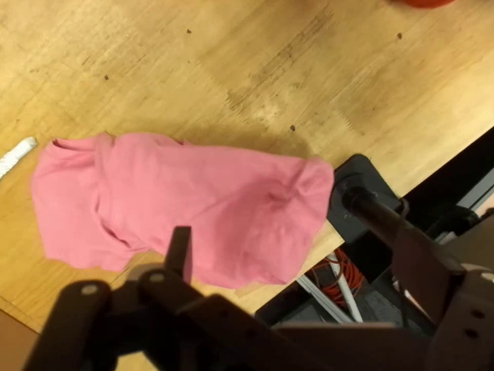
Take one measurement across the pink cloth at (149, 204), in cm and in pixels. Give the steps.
True size ≈ 30.5 cm
Edge pixels: (31, 189), (321, 227)
Size in pixels = √((321 - 31)² + (227 - 189)²) = 292 px
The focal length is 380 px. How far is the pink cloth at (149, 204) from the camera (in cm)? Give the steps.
Distance from the camera = focal length · true size / size in pixels = 380 · 30.5 / 292 = 39.7 cm
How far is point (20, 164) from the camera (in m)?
0.392
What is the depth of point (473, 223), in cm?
85.6
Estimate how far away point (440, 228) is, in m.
0.887
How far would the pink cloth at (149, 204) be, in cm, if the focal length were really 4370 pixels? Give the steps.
Distance from the camera = focal length · true size / size in pixels = 4370 · 30.5 / 292 = 456.5 cm
